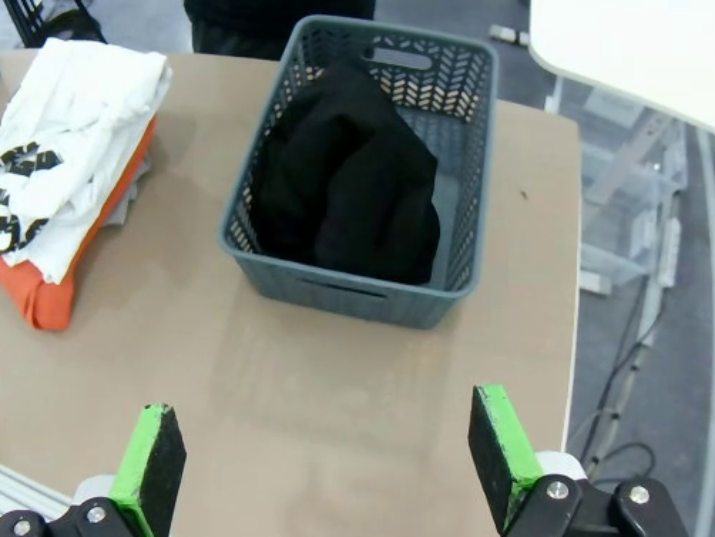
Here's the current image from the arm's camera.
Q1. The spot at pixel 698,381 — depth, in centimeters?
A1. 137.9cm, roughly.

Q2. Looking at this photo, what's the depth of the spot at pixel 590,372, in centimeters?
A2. Roughly 141.3cm.

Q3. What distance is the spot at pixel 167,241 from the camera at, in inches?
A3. Maybe 22.2in.

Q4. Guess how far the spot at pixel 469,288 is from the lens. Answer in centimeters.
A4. 41.0cm, roughly.

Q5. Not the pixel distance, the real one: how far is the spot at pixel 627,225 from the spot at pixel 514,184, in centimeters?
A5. 120.3cm or so.

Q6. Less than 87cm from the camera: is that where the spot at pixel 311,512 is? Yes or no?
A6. yes

